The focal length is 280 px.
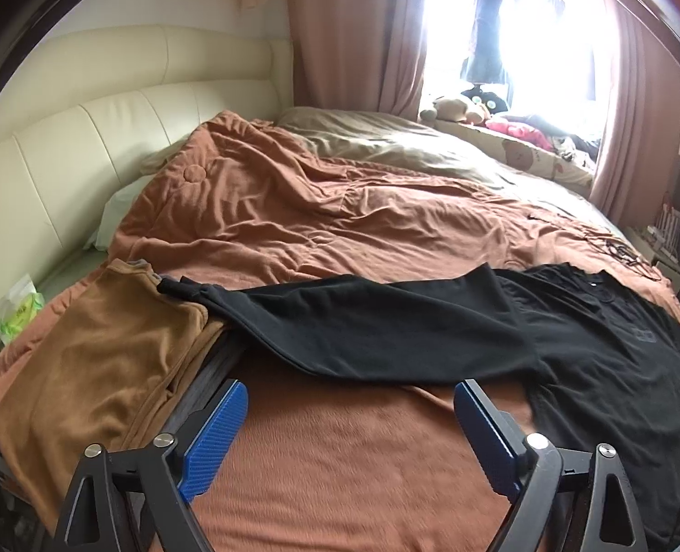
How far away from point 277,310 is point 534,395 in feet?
1.06

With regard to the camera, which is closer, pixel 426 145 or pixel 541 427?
pixel 541 427

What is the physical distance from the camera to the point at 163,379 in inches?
6.82

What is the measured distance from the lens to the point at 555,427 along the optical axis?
19.7 centimetres

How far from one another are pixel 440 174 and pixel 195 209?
0.71m

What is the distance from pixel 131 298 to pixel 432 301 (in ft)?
1.25

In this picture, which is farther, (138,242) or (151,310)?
(138,242)

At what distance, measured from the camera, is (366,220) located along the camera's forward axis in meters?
0.56

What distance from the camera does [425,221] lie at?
56.4 cm

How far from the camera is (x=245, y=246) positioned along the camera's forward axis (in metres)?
0.48

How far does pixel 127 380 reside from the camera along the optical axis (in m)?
0.17

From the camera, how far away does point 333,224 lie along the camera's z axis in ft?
1.85

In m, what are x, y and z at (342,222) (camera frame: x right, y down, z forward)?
(0.004, -0.108, 0.563)

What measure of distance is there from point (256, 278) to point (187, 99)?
0.78 metres

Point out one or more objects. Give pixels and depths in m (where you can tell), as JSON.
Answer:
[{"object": "cream padded headboard", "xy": [72, 136]}, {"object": "beige sheet", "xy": [391, 145], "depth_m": 0.868}]

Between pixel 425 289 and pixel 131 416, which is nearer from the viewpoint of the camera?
pixel 131 416

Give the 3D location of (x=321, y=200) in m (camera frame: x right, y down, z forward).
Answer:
(-0.039, -0.159, 0.574)

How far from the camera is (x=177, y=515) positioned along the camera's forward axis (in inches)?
1.50
